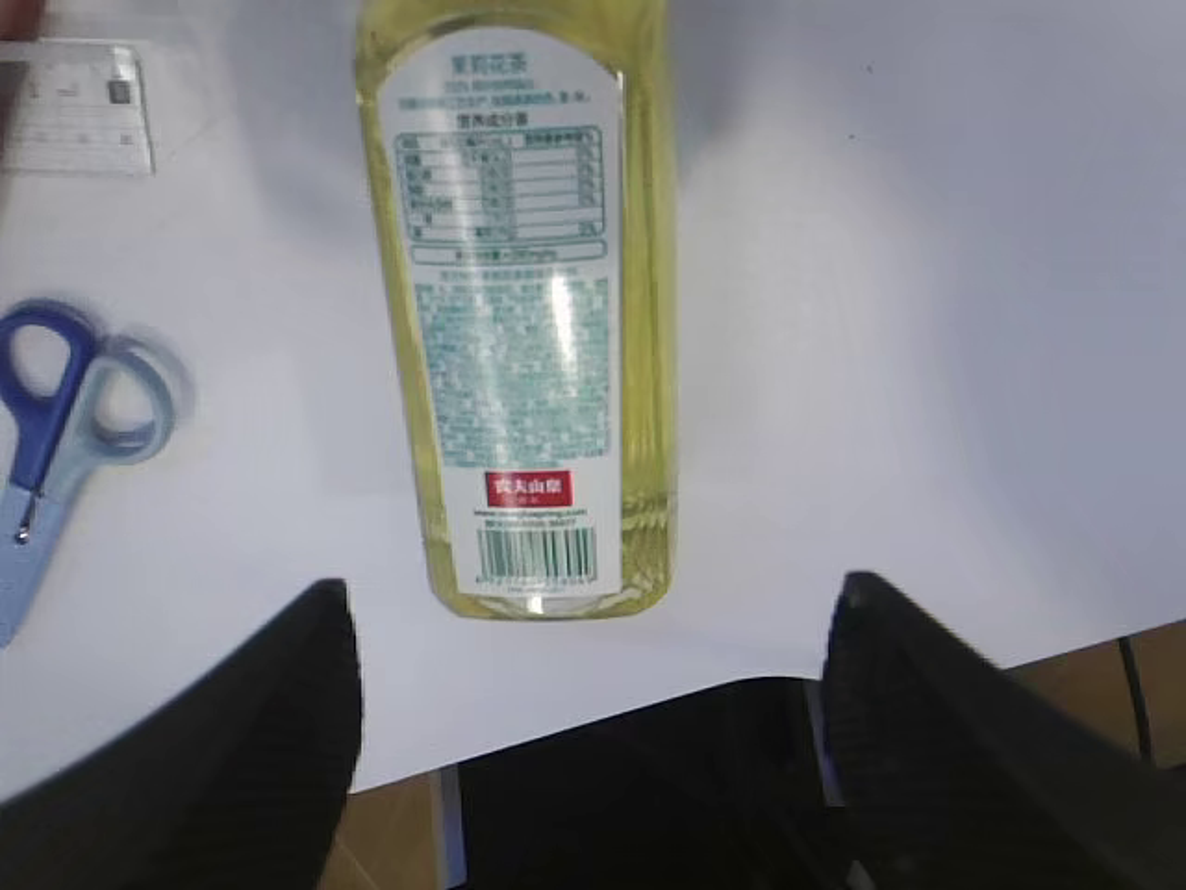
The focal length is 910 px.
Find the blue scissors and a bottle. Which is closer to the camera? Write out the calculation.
Blue scissors: at (58, 406), depth ~ 25.6 cm
Bottle: at (517, 295), depth ~ 17.5 cm
Comparison: 17.5 < 25.6
Closer to the camera: bottle
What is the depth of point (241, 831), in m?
0.082
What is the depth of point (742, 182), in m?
0.227
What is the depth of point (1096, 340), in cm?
24.0
